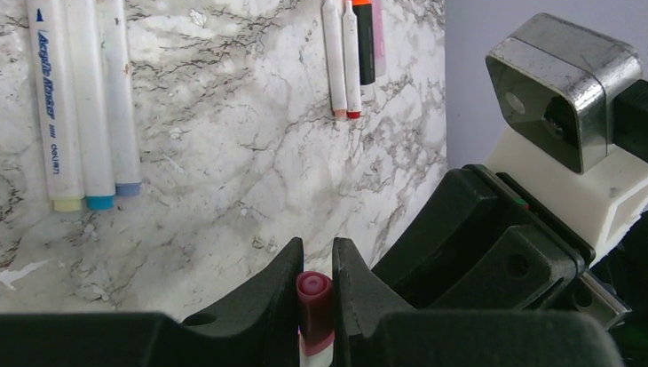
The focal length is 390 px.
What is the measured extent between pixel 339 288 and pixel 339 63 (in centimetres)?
28.4

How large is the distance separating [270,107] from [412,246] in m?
0.17

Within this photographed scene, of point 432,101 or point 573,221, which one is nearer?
point 573,221

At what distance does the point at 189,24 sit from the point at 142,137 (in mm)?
71

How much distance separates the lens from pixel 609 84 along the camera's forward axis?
0.342 ft

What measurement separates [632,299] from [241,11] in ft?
0.89

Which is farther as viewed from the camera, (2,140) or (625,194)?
(2,140)

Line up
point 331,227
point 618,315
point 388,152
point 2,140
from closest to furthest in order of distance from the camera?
point 618,315 → point 2,140 → point 331,227 → point 388,152

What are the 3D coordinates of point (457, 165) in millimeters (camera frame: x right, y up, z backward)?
(249, 33, -709)

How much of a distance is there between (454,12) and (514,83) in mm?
578

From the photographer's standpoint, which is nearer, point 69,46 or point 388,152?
point 69,46

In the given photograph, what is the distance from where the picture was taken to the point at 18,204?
6.32 inches

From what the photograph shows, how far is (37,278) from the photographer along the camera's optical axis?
16.8 cm

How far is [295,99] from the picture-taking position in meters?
0.31

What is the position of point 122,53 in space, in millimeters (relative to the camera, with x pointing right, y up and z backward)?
(-92, 59, -180)

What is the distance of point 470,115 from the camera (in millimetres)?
668

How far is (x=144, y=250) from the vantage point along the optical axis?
8.21 inches

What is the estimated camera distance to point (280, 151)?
0.30 metres

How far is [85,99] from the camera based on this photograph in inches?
6.64

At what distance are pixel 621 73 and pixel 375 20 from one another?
30.8cm

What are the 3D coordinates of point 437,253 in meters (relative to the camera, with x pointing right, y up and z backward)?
(0.044, -0.027, -0.148)

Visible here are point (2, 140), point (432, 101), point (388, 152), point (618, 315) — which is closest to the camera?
point (618, 315)

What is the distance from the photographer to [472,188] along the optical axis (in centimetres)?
14.3
